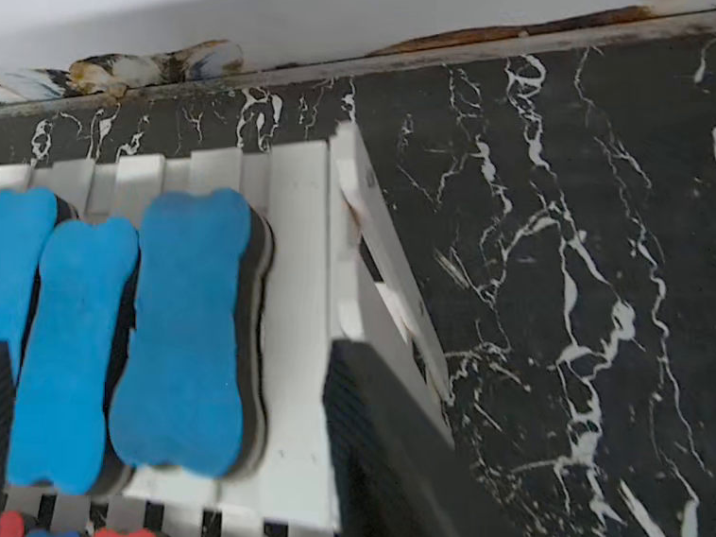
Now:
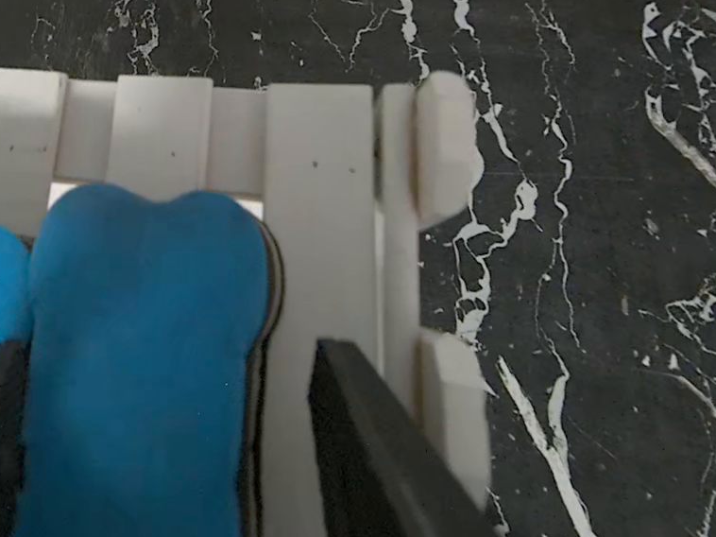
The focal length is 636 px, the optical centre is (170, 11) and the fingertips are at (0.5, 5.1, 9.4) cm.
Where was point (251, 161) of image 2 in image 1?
[262, 188]
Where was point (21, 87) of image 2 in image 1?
[139, 167]
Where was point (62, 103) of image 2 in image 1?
[162, 172]
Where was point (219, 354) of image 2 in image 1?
[226, 258]
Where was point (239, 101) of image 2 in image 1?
[256, 159]
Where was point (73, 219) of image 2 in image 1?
[157, 207]
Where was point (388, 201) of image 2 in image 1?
[331, 200]
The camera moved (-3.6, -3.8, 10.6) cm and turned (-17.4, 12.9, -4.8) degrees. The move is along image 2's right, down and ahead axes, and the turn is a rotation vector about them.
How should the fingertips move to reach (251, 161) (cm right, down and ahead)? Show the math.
Same point in image 1: (262, 188)
Lens distortion: small
Corrected for the turn = (262, 188) rotated by (17.4, -12.9, 4.8) degrees = (110, -10)
Parallax in y = -10 − 161 = -171 px
Pixels from centre = -10 − 11 = -21 px
Depth = (focal length × move down − pixels from centre × move ahead) ÷ parallax = (636 × (-3.8) − (-21) × 10.6) ÷ (-171) = (-2416.8 − (-222.6)) ÷ (-171) = -2194.2 ÷ (-171) = 12.8 cm
Right of the camera ≈ 1.7 cm
Down from the camera ≈ 2.8 cm
From the fingertips = (right, down, depth) − fingertips = (1.7, 2.8, 12.8) − (0.5, 5.1, 9.4) = (1.2, -2.3, 3.4) cm
Between the fingers? no
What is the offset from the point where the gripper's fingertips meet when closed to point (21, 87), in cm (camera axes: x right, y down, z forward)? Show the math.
Same point in image 1: (139, 167)
Lens distortion: small, but non-square pixels can throw off triangulation
Depth by eye ≈ 13.6 cm
Right of the camera = (x − centre x) × depth ÷ focal length = (21 − 170) × 13.6 ÷ 636 = -3.2 cm
Down from the camera = (y − centre y) × depth ÷ focal length = (87 − 11) × 13.6 ÷ 636 = 1.6 cm
From the fingertips = (right, down, depth) − fingertips = (-3.2, 1.6, 13.6) − (0.5, 5.1, 9.4) = (-3.7, -3.5, 4.2) cm
Between the fingers? no
